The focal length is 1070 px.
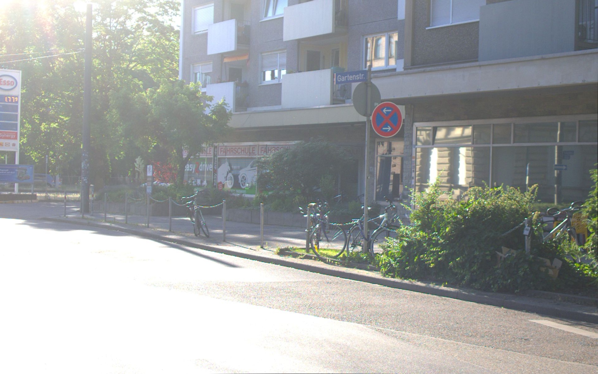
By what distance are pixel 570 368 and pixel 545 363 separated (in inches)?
11.3

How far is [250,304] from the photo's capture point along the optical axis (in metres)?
12.9

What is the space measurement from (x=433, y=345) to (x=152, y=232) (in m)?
19.7

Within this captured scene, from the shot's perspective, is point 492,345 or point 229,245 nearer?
point 492,345

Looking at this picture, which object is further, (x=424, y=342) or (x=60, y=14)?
(x=60, y=14)

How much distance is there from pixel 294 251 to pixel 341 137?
69.1 feet

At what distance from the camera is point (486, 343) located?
397 inches

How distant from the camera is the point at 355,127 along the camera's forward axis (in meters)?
40.7

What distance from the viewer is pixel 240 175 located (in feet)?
159

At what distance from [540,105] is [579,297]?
12.1 meters

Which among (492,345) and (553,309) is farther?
(553,309)

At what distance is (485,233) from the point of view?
15.0m

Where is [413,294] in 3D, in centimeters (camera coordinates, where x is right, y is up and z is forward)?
(162, -153, 1488)

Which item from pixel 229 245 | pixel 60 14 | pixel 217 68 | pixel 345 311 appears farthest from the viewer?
pixel 60 14

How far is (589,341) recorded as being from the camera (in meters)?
10.6

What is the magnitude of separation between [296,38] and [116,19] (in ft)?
79.0

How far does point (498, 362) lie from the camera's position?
9.00m

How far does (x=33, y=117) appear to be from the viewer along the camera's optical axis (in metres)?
71.1

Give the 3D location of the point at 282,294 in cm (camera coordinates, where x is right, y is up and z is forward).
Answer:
(-20, -147, 1421)

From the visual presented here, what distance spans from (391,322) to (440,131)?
16729mm

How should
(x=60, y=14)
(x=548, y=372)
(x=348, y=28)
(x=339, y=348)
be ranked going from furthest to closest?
1. (x=60, y=14)
2. (x=348, y=28)
3. (x=339, y=348)
4. (x=548, y=372)

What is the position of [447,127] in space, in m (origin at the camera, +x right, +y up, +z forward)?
(3.90, 1.44, 27.68)

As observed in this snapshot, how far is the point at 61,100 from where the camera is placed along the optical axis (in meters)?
68.2
